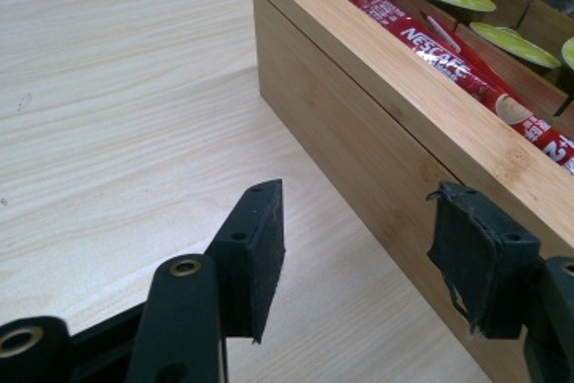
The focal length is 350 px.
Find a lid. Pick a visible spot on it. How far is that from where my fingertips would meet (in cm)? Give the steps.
Where the fingertips would meet: at (361, 214), depth ≈ 11.4 cm
Lid: at (501, 35), depth ≈ 18.4 cm
Ahead = object depth − fingertip depth = 18.4 − 11.4 = 7.0 cm
Right of the fingertips ≈ 8.1 cm
Down from the fingertips ≈ -9.1 cm
Total distance = √(ahead² + right² + down²) = √(7.0² + 8.1² + (-9.1)²) = 14.1 cm
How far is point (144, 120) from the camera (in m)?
0.222
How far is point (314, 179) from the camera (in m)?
0.207
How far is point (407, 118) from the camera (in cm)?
12.7
